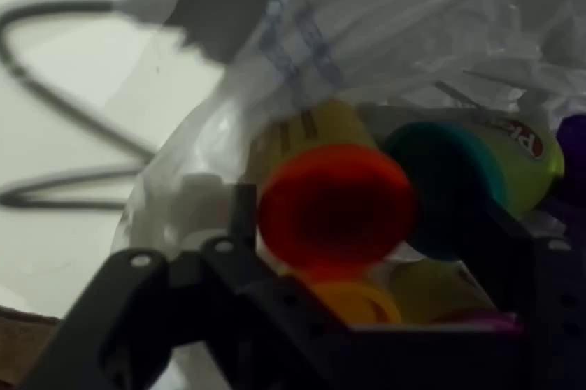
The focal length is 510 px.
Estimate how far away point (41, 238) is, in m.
0.24
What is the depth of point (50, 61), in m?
0.20
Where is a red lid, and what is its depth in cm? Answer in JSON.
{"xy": [337, 205], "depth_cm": 15.3}
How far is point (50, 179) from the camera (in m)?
0.22
